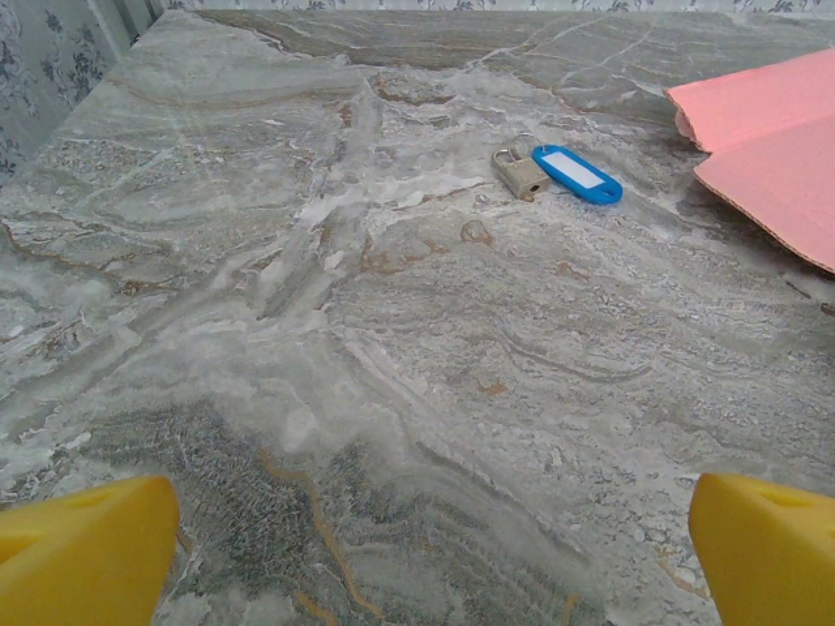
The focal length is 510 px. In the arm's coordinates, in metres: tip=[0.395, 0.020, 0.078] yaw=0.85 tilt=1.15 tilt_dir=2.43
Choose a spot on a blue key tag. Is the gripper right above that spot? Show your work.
Blue key tag: at (561, 163)
Going straight down, the gripper lands at: (435, 584)
Offset right in the picture ≈ 0.061 m
Offset up in the picture ≈ 0.177 m
Picture right, in the arm's axes = (cos(yaw), sin(yaw)) = (cos(0.85), sin(0.85)) = (0.660, 0.751)
Picture up, in the arm's axes = (-sin(yaw), cos(yaw)) = (-0.751, 0.660)
Move = offset right × picture right + offset up × picture up = 0.061 × (0.660, 0.751) + 0.177 × (-0.751, 0.660) = (-0.093, 0.163) m
New position = tip + move = (0.395, 0.020) + (-0.093, 0.163) = (0.302, 0.183) m
Distance to move = √((-0.093)² + 0.163²) = 0.188 m
Lined up (within 0.02 m)? 0.188 ≥ 0.02, so no
